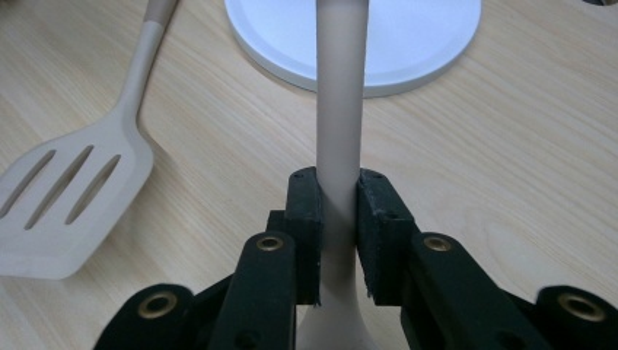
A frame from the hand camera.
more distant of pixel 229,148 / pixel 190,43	Pixel 190,43
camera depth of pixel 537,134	21.9 cm
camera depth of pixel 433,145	21.4 cm
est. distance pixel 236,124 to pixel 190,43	8.5 cm
